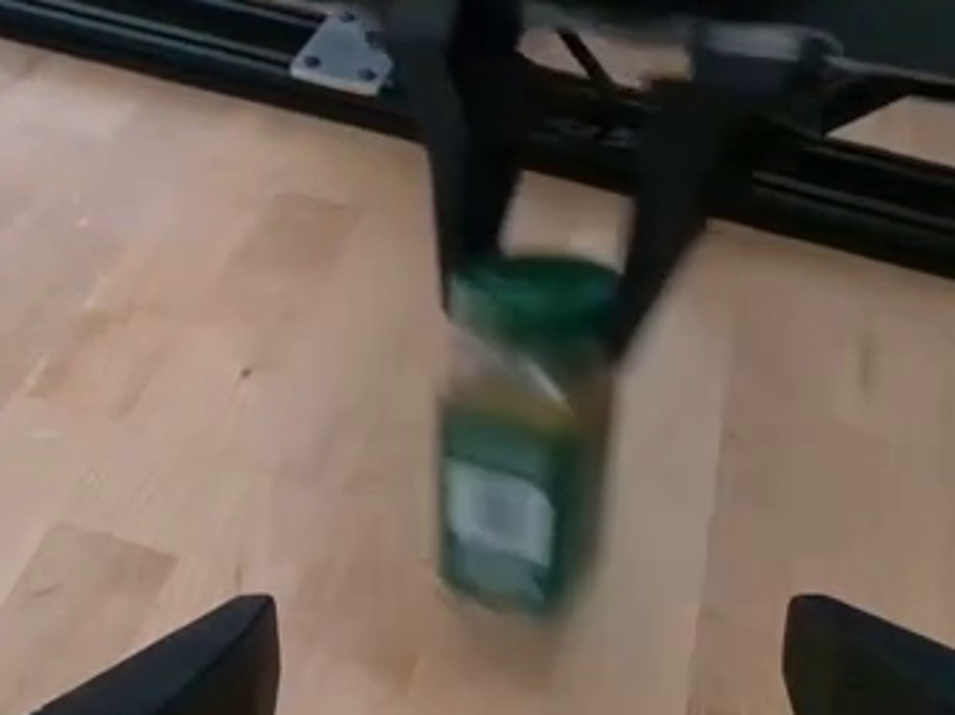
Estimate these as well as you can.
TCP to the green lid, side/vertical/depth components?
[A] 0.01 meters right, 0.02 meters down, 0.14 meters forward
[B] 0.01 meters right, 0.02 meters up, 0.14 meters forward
B
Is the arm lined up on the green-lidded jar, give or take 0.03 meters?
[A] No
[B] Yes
B
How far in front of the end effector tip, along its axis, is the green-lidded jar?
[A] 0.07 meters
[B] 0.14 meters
B
